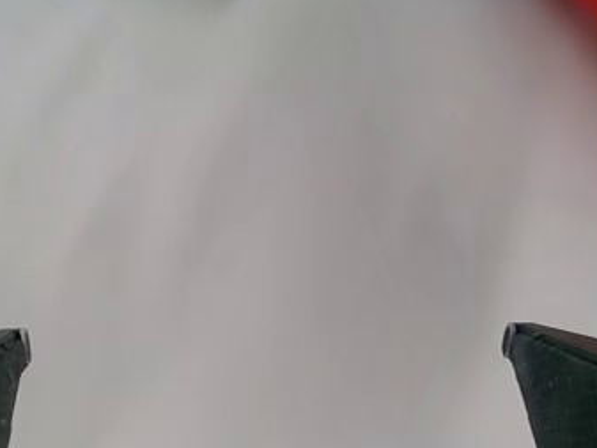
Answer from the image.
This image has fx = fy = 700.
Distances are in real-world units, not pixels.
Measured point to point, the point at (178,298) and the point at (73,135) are 62 mm apart.
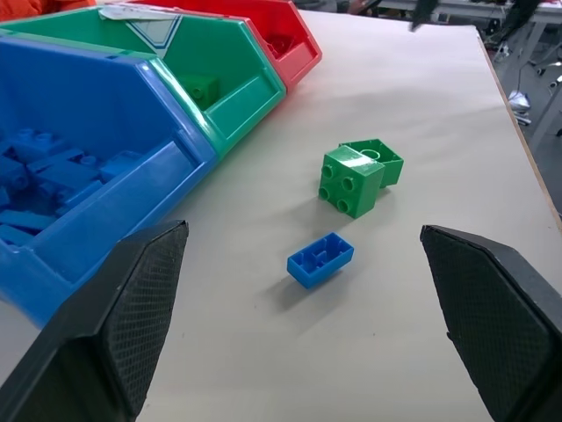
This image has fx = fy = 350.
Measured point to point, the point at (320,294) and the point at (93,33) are 279 mm apart.
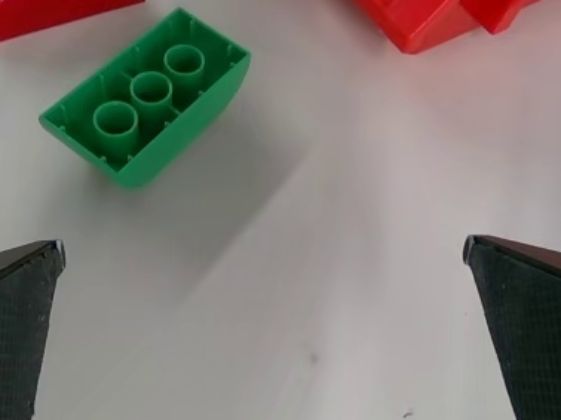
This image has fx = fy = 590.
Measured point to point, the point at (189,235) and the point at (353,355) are 61 mm apart.
